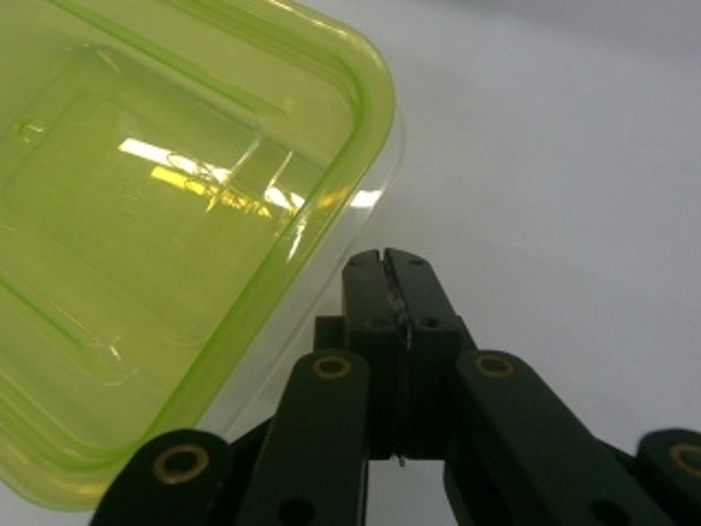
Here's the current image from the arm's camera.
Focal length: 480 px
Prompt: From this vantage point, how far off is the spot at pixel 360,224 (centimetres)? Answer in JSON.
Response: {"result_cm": 14.1}

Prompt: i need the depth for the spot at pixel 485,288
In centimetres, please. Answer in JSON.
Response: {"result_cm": 13.9}

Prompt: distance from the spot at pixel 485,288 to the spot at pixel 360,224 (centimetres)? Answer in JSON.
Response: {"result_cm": 4.1}

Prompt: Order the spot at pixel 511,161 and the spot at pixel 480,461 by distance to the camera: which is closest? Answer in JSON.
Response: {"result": "spot at pixel 480,461"}

